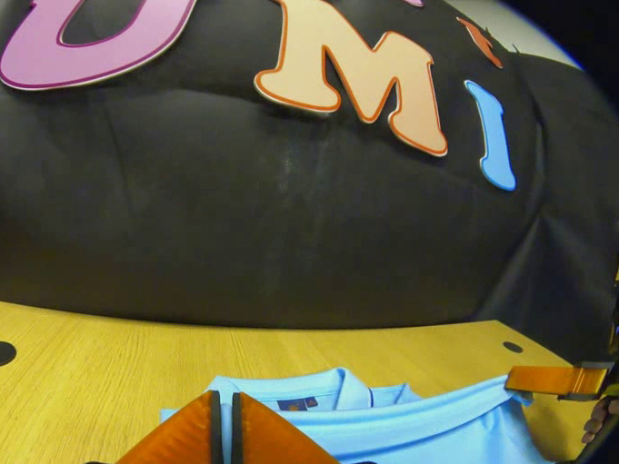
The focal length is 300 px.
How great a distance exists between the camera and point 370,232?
0.417 m

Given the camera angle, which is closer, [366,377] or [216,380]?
[216,380]

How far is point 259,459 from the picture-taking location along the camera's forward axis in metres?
0.068

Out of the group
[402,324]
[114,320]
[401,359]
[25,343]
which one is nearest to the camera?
[25,343]

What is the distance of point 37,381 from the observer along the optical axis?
14.4 cm

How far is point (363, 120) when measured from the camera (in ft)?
1.268

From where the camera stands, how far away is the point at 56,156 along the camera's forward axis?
243mm

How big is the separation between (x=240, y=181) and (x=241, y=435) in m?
0.306

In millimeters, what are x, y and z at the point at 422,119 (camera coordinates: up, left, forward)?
(214, -199, 429)

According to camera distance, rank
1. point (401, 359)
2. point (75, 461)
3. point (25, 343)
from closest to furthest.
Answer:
point (75, 461) → point (25, 343) → point (401, 359)

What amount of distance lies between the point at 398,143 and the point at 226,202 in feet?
0.906

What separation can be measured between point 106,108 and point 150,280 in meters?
0.257

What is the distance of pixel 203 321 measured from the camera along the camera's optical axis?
356 mm

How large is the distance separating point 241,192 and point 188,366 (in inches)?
9.37

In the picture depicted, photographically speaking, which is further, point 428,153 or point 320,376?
point 428,153

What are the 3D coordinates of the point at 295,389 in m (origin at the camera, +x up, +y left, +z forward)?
(-0.178, 0.005, 0.254)

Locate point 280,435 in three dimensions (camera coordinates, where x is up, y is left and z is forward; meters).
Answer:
(-0.089, 0.005, 0.087)

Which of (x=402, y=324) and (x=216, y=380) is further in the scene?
(x=402, y=324)

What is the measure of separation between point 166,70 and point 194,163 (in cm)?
15.0

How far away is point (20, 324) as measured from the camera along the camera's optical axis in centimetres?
21.2

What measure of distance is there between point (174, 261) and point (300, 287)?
0.173 m

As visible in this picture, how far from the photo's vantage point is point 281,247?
372 mm

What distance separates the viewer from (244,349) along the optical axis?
0.324m
